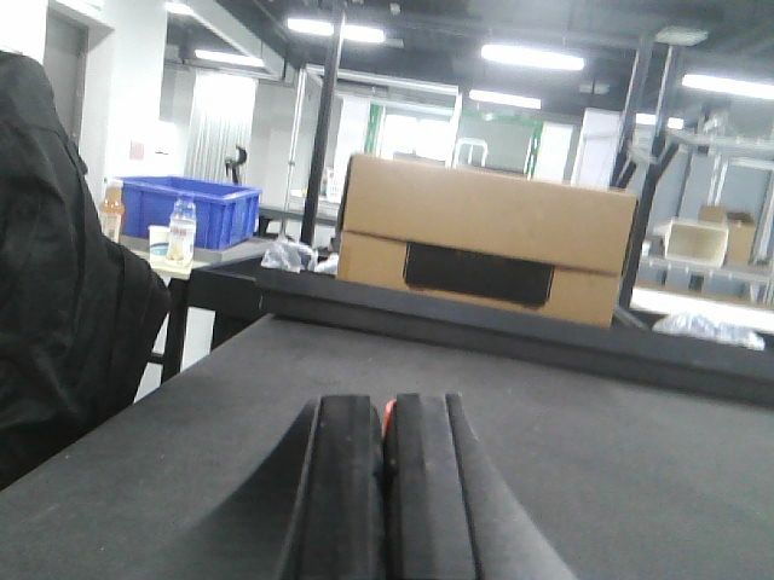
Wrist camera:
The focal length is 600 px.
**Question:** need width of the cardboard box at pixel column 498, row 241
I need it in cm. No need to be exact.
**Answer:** 22 cm

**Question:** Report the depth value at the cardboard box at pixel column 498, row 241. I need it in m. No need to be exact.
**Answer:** 0.98 m

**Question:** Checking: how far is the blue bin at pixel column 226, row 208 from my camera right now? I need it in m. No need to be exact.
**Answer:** 1.59 m

